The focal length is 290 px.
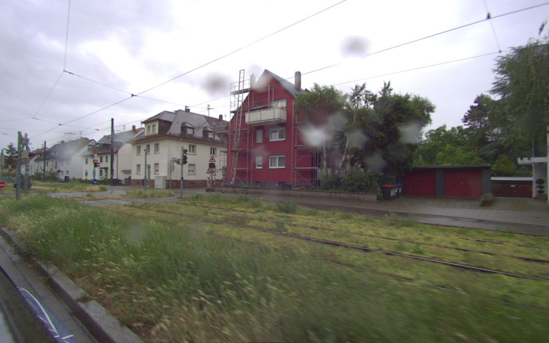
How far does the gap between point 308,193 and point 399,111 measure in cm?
907

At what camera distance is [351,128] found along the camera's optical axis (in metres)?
20.4

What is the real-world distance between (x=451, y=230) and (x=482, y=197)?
12.2 metres

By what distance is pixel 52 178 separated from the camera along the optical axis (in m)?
79.5

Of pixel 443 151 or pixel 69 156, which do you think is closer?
pixel 443 151

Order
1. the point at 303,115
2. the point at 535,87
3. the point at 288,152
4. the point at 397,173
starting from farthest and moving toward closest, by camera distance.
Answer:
the point at 288,152, the point at 303,115, the point at 397,173, the point at 535,87

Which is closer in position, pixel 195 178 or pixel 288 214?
pixel 288 214

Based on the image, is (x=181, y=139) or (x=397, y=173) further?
(x=181, y=139)

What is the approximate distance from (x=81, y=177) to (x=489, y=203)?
254 ft

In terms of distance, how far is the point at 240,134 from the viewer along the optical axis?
1231 inches

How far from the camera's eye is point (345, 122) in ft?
71.6

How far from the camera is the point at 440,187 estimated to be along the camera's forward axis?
894 inches

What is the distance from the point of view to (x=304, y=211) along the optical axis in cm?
1236

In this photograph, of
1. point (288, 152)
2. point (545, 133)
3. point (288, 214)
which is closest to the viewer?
point (288, 214)

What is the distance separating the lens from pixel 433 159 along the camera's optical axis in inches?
1865

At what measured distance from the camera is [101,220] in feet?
28.7

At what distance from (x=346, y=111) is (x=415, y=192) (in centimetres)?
965

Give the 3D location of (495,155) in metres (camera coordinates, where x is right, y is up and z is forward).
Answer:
(32.89, 2.08, 41.61)

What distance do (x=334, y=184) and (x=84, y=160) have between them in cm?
6640

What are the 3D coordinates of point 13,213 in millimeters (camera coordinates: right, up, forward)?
(-8985, -1461, 9995)

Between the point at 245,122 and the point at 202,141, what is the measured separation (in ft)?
42.0

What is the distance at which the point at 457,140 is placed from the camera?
54123mm

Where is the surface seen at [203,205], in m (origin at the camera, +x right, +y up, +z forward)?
(-3.79, -1.93, 16.09)
